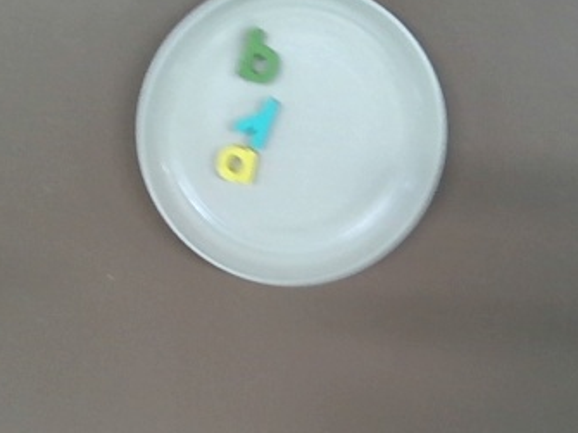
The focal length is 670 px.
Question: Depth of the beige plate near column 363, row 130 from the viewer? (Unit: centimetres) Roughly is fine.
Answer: I'd say 46 cm.

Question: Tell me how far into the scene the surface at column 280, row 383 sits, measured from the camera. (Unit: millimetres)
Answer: Roughly 514 mm.

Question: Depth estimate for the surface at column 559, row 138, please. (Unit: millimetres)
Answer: Roughly 463 mm from the viewpoint.

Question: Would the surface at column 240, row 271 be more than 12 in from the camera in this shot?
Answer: yes

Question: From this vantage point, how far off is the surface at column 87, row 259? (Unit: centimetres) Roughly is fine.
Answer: About 48 cm from the camera.

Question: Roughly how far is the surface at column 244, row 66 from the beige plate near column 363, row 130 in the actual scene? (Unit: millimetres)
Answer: Somewhere around 89 mm.

